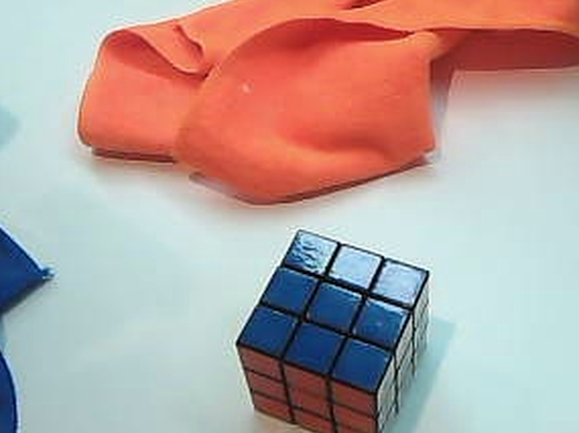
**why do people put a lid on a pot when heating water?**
The lid keeps heat in, so the water boils faster.

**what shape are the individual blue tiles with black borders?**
Each blue tile is square.

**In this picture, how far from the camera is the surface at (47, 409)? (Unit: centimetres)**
40.4

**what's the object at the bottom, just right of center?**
A Rubik's cube

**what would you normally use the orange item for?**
It's a cloth, normally used for wiping or cleaning things.

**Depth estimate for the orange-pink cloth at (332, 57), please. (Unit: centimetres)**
47.5

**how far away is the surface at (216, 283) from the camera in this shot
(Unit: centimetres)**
43.5

